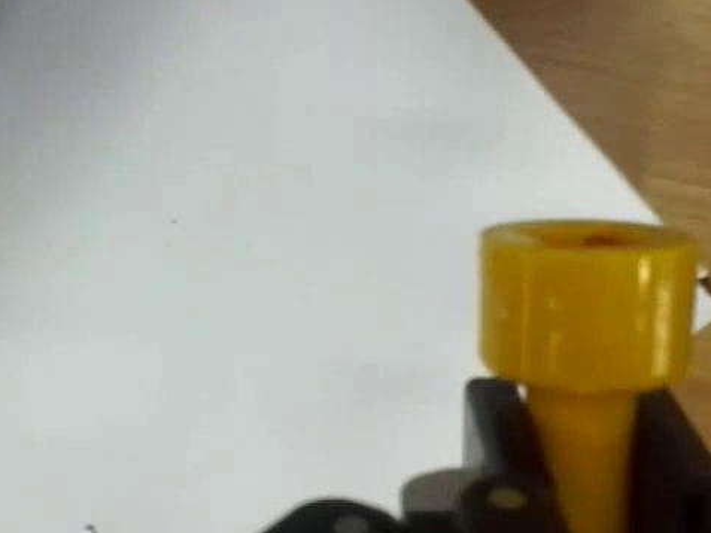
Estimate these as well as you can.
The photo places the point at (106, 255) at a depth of 26.7 centimeters.
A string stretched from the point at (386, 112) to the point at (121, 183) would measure 6.5 centimeters.
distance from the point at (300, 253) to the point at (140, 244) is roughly 3.9 centimeters
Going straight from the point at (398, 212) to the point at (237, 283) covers 4.3 centimeters.
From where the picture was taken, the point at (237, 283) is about 26.7 centimeters away.
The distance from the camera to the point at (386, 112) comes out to 25.0 centimeters.
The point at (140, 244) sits 26.6 centimeters from the camera.
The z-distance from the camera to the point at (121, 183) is 26.1 centimeters.
